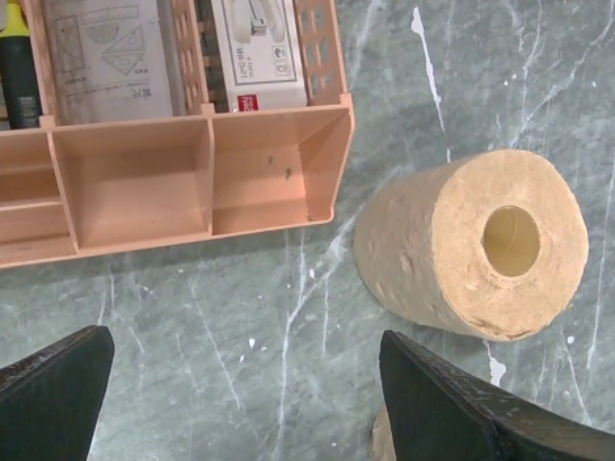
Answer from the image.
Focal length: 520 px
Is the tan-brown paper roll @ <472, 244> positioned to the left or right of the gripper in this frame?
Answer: right
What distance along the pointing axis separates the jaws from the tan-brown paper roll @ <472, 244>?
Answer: 124mm
